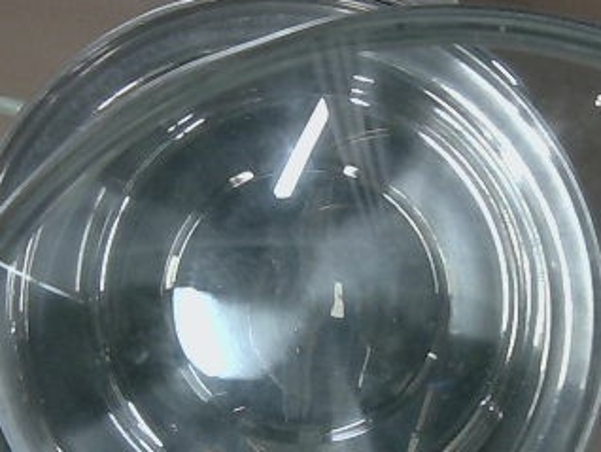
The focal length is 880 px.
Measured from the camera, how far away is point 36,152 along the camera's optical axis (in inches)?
12.31

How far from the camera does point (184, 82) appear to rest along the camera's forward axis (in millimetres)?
191

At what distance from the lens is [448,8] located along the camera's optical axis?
0.187 m

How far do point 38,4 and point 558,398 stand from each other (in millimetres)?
327

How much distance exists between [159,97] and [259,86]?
0.84 inches

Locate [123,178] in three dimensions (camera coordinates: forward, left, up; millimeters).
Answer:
(216, 42, 11)

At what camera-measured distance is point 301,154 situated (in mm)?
241

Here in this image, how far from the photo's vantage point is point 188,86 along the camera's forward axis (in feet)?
0.628

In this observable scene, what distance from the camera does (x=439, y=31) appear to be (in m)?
0.188

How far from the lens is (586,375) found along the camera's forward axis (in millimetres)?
285

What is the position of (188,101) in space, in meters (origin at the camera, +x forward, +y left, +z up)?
(0.193, 0.024, 0.026)

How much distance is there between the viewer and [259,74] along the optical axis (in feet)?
0.628

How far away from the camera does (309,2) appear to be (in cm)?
29.1

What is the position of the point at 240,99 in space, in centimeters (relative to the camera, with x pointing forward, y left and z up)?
(20.0, 1.3, 2.8)
